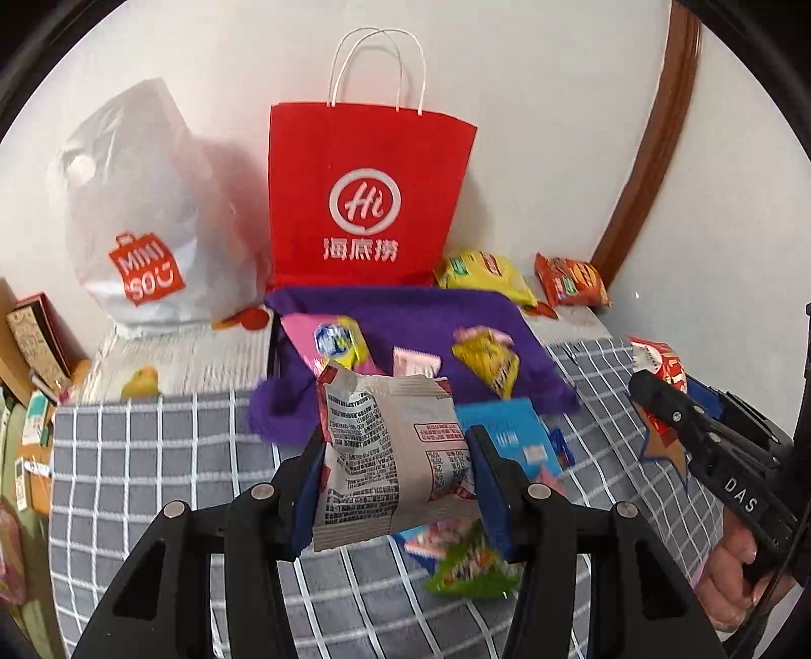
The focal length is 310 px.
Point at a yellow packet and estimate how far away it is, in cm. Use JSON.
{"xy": [486, 360], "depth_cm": 34.8}
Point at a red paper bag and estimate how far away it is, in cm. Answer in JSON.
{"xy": [364, 197], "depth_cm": 32.9}
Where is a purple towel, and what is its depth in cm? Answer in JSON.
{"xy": [416, 315], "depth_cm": 43.5}
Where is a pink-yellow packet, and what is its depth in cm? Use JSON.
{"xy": [334, 344], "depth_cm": 29.2}
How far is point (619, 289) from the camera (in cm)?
59.8
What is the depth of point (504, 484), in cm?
7.8
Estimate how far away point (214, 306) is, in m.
0.347
